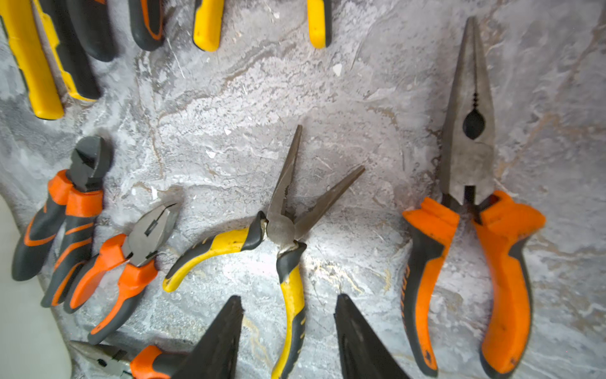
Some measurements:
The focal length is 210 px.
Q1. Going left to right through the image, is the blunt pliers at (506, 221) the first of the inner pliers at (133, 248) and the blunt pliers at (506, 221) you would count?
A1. No

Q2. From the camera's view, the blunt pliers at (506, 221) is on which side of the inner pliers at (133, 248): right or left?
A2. Right

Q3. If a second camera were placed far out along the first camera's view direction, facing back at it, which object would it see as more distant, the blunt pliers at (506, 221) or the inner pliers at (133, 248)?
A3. The blunt pliers

